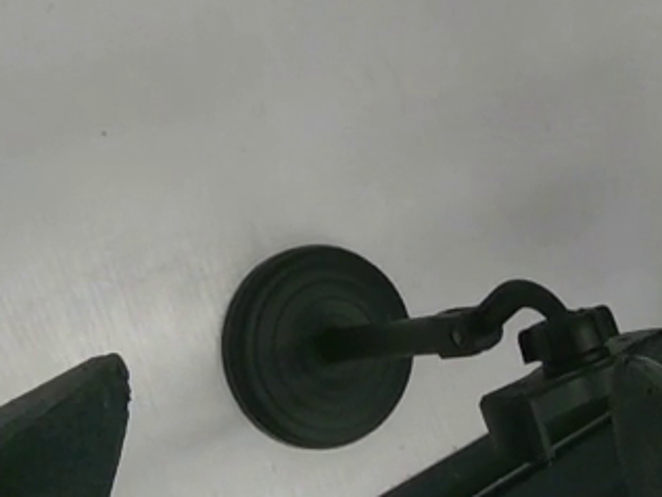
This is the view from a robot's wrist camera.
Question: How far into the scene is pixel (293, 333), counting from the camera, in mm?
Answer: Maybe 433 millimeters.

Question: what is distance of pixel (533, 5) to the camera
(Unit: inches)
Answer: It's about 22.4 inches away.

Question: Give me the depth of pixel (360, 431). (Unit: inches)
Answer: Maybe 17.6 inches.

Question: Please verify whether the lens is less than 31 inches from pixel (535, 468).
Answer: yes

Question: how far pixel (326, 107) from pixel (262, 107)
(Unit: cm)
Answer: Looks like 4.1 centimeters.

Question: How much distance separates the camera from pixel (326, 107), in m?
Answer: It's about 0.480 meters away.

